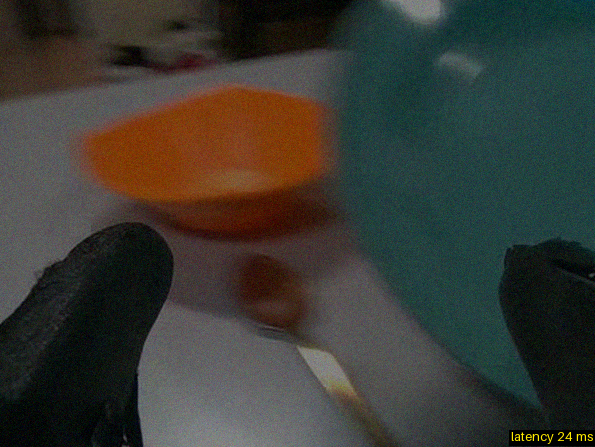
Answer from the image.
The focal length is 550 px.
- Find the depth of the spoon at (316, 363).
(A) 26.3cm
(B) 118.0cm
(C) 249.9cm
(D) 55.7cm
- A
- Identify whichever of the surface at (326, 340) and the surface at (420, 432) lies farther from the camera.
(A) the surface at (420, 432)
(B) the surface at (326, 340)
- B
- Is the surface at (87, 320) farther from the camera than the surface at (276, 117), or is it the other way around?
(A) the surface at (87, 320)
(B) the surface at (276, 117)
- B
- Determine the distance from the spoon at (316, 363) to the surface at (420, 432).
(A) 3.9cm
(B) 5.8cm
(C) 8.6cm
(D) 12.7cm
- B
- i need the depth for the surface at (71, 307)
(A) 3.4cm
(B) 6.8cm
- B
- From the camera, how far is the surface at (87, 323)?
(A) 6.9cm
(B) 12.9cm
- A
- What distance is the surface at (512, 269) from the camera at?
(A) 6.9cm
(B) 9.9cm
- B
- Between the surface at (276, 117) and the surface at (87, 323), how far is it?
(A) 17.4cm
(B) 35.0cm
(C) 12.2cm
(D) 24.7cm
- B
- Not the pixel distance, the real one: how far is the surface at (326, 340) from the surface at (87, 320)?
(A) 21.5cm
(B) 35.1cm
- A
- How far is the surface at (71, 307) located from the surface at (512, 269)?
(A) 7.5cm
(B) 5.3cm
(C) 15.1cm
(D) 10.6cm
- A
